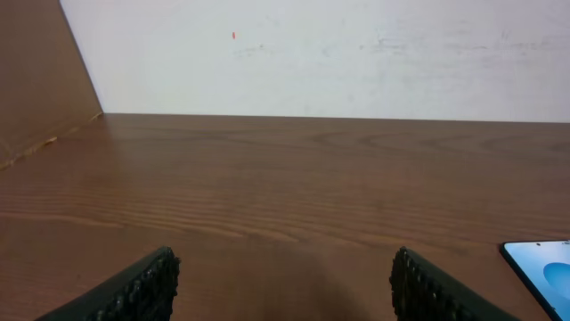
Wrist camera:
Euclidean distance to the phone from fingertips: 31.4cm.
